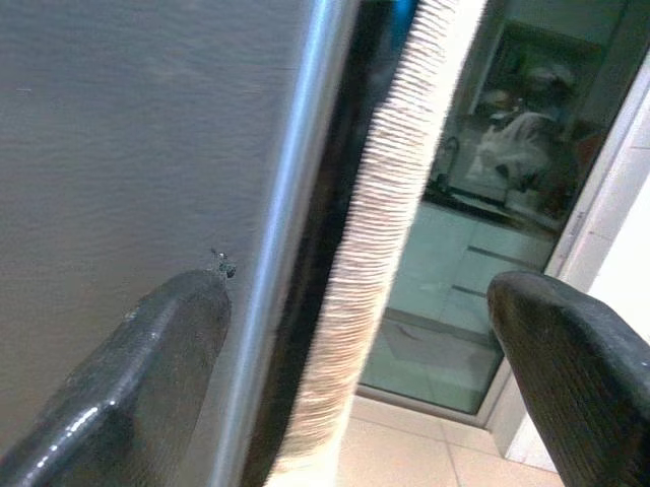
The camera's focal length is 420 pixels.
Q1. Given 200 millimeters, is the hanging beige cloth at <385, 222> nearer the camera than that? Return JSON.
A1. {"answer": true}

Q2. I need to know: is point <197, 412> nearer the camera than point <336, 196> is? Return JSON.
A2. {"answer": true}

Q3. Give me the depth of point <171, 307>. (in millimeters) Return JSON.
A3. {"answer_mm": 73}

